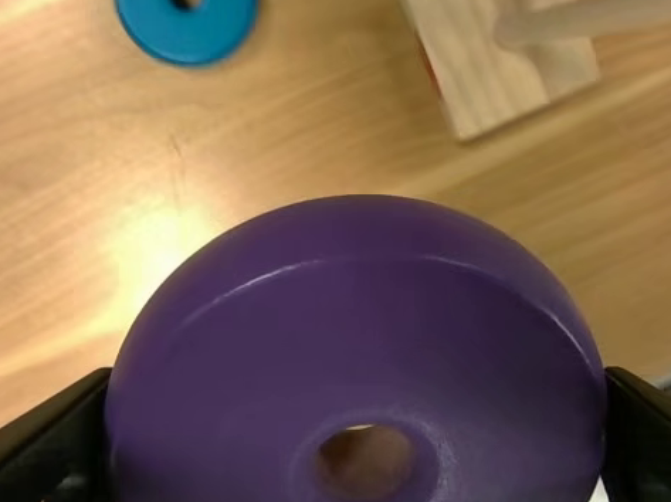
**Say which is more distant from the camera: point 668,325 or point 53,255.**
point 668,325

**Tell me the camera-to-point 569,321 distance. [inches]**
3.0

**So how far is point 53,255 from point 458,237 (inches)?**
11.2

